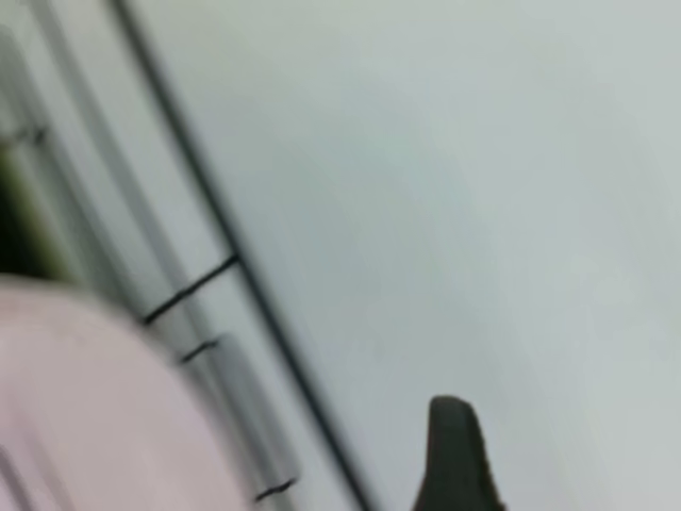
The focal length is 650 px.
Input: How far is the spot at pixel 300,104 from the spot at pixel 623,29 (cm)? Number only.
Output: 13.7
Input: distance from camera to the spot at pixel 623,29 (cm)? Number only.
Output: 21.2
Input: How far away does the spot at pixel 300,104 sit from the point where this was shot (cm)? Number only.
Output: 29.6
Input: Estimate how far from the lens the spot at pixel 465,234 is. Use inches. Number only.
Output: 10.5
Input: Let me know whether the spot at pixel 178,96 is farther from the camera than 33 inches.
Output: no
